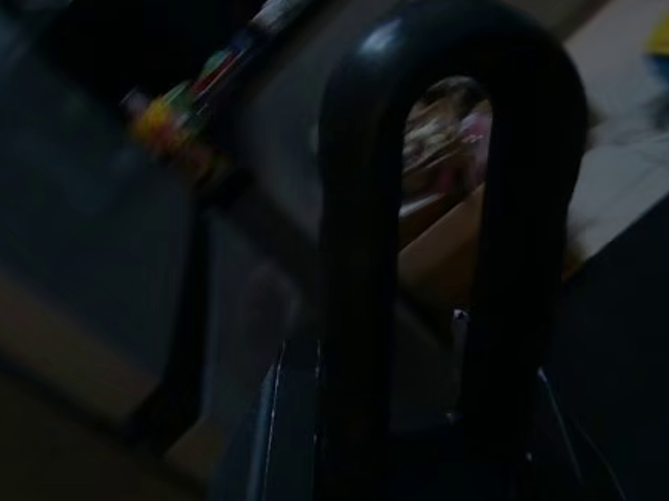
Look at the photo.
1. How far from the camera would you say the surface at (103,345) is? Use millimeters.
461
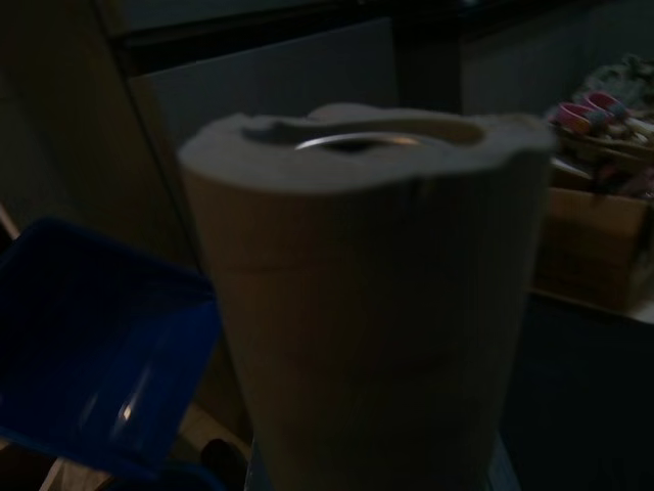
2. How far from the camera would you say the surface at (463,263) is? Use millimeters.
79
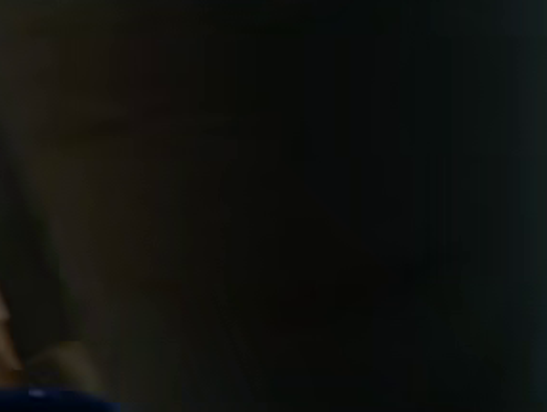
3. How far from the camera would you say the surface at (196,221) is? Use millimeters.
81
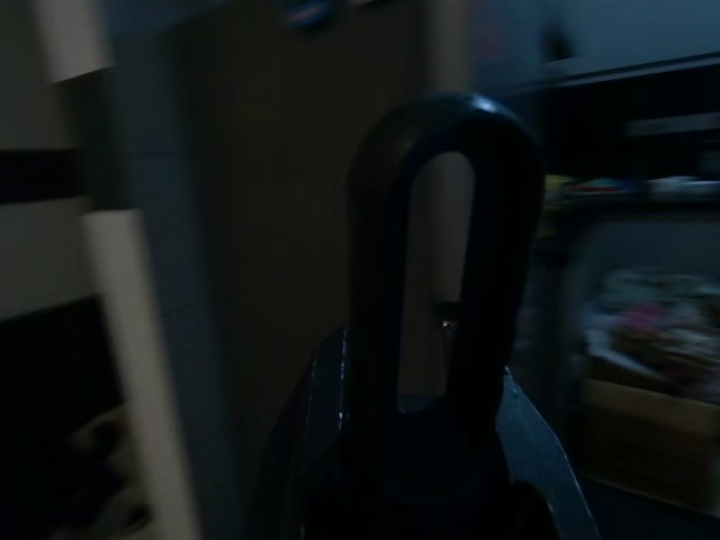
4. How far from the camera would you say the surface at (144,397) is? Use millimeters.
859
